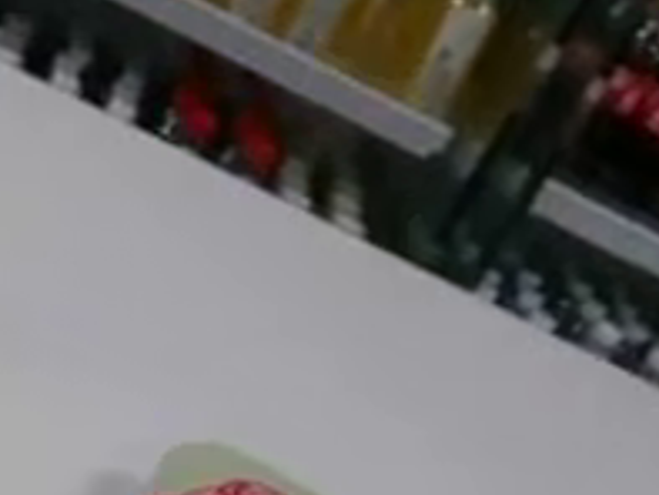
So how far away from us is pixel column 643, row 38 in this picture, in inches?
50.2 inches.

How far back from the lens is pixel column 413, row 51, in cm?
125.2 centimetres.

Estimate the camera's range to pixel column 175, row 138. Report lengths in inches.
50.0 inches.

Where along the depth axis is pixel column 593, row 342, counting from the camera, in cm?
139.2 centimetres.

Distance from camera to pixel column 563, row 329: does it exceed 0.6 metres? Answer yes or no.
Yes.

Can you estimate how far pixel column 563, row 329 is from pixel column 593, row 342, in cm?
7.2 centimetres.

